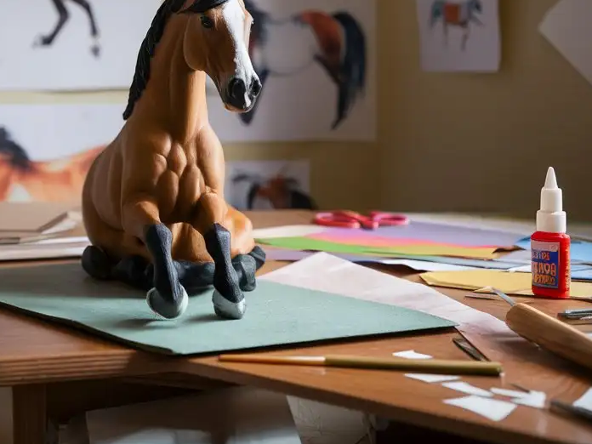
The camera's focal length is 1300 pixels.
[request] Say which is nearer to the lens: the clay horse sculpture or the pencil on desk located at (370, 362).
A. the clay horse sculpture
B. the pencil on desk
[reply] B.
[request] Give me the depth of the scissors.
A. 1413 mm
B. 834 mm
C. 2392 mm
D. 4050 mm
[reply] A.
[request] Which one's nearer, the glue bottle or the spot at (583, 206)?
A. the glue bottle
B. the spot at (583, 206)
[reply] A.
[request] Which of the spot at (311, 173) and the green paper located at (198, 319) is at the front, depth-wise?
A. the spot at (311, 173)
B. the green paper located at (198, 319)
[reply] B.
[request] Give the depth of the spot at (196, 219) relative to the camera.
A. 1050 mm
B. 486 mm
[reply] A.
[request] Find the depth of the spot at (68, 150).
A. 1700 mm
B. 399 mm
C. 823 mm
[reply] A.
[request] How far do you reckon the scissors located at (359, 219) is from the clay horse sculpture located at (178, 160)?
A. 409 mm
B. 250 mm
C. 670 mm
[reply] A.
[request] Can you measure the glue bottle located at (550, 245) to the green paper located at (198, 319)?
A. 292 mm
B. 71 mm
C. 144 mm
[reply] A.
